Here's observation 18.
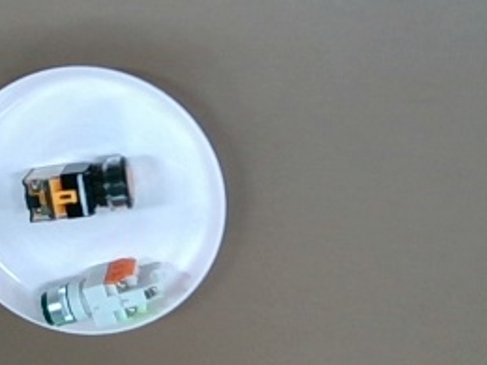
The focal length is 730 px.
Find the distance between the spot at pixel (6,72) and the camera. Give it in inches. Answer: 17.9 inches
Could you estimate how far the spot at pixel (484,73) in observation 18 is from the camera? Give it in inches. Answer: 18.5 inches
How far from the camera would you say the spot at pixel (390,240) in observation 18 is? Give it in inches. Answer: 19.6 inches
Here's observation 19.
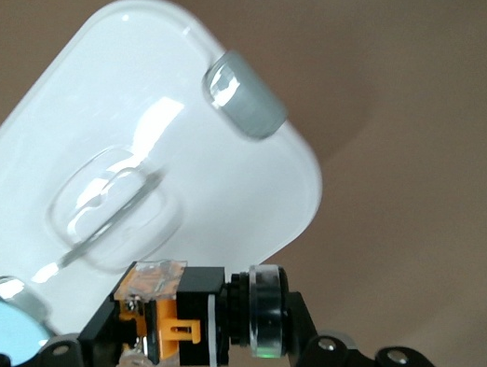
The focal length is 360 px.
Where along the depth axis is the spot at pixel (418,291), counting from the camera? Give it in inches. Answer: 19.7 inches
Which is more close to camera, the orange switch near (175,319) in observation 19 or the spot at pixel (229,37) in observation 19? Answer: The orange switch near (175,319) in observation 19
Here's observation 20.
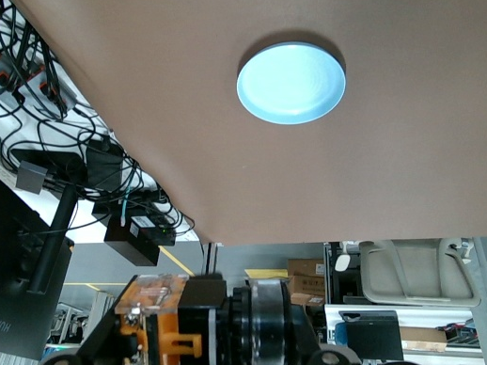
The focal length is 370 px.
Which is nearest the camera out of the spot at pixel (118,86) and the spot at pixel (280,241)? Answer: The spot at pixel (118,86)
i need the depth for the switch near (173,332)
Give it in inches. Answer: 5.1 inches
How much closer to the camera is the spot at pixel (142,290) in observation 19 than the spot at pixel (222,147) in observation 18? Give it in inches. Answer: 13.5 inches
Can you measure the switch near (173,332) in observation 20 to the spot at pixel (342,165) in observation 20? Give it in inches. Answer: 30.6 inches
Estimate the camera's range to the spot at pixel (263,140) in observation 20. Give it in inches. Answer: 31.3 inches
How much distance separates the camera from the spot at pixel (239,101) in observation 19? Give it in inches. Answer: 10.2 inches
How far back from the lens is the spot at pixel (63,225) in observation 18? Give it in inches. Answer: 18.9 inches
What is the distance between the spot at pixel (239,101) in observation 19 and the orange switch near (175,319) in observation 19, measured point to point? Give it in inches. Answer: 6.7 inches
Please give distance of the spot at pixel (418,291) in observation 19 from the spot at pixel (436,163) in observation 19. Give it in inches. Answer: 7.3 inches
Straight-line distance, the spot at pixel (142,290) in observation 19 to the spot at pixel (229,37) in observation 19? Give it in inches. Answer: 12.8 inches
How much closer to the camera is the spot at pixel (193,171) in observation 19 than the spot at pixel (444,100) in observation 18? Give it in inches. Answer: 7.2 inches
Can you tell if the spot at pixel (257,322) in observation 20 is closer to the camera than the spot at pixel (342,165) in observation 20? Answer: Yes
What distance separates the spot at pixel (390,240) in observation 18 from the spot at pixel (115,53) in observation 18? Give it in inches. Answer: 8.6 inches
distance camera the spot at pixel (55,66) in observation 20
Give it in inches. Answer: 26.1 inches
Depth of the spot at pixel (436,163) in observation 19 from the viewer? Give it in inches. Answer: 16.8 inches
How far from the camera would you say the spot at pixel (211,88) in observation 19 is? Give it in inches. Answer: 10.1 inches
